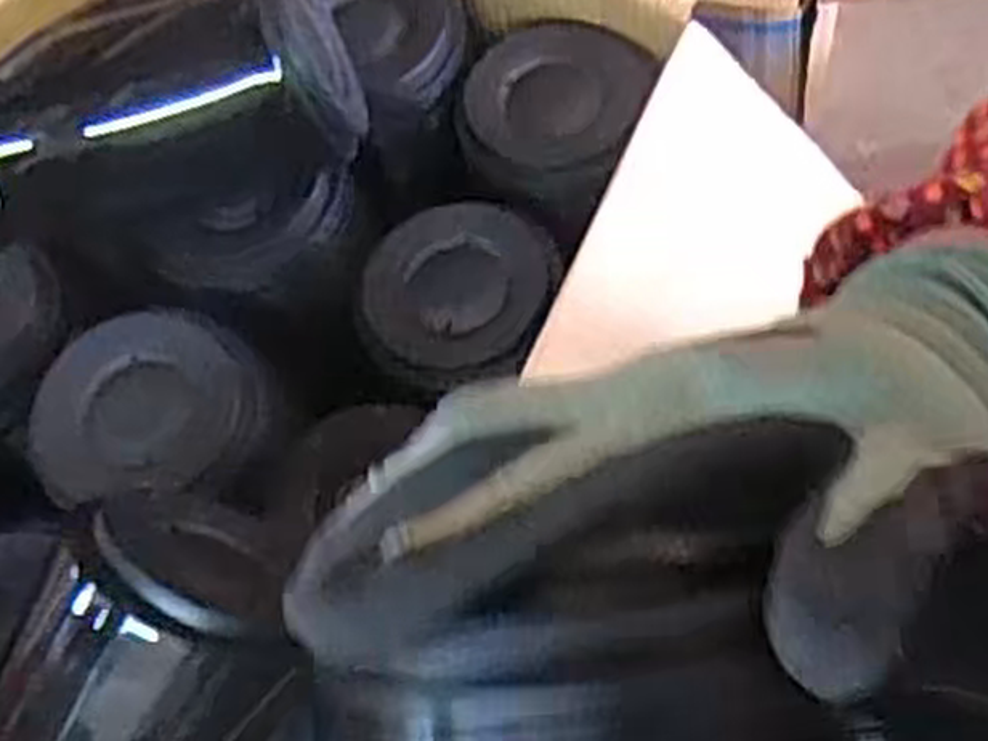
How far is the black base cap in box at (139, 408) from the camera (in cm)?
67.9
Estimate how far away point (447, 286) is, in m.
0.72
